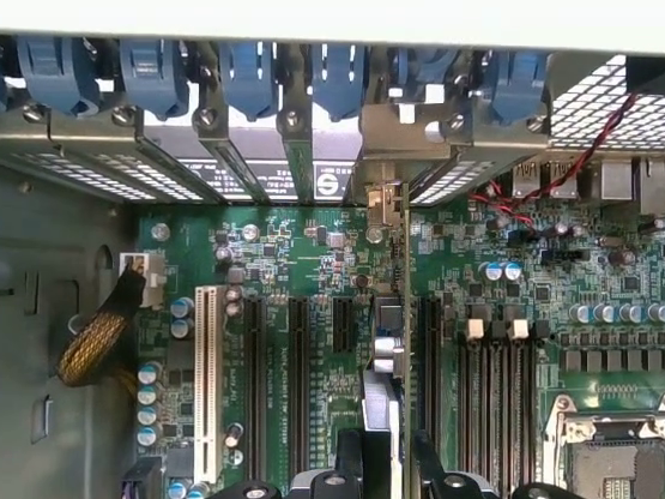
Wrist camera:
Tell which is farther away: the point at (242, 67) or the point at (216, 293).
The point at (216, 293) is deeper.
Camera distance of the point at (315, 389)? A rough figure will do.
I'd estimate 22 cm.
Tell me the distance between the camera and the point at (396, 42). A rough figure will do.
I'd say 8 cm.
Find the distance between the point at (35, 58) and the camera. A rough figure will do.
It's roughly 10 cm from the lens.
Estimate how far from the lens the point at (195, 7) is. A rough figure will do.
Maybe 7 cm.
Find the depth of the point at (375, 28). A rough figure will do.
It's 8 cm away.
Calculate the distance from the point at (396, 42) to the point at (35, 58). A rough figure will do.
8 cm or so.
Using depth, how far is the point at (195, 7) from the point at (242, 67)? A rough figure will do.
That's roughly 3 cm.
